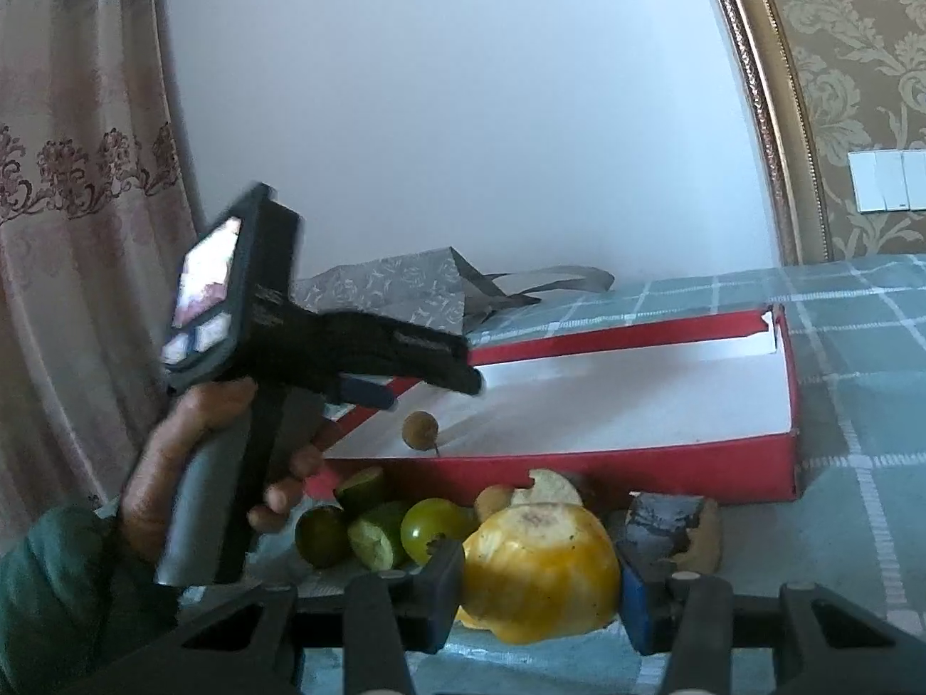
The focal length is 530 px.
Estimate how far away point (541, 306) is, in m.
0.737
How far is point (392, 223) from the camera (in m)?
0.951
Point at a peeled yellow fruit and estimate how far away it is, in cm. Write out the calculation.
Location: (542, 567)
Endpoints: (539, 504), (539, 640)
Apparent span = 640 - 504 = 136 px
True span ≈ 3.2 cm
Depth = focal length * true span / apparent span = 530 * 3.2 / 136 = 12.5 cm
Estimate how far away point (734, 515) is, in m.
0.223
